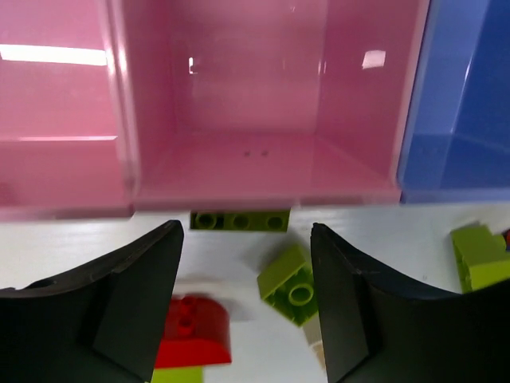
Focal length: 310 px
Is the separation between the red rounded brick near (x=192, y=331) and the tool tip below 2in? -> Nope.
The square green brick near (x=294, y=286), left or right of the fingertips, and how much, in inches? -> It's 1.1in to the right.
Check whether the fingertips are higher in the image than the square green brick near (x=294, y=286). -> Yep.
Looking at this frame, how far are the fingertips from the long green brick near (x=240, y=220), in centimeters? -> Estimated at 0.5cm.
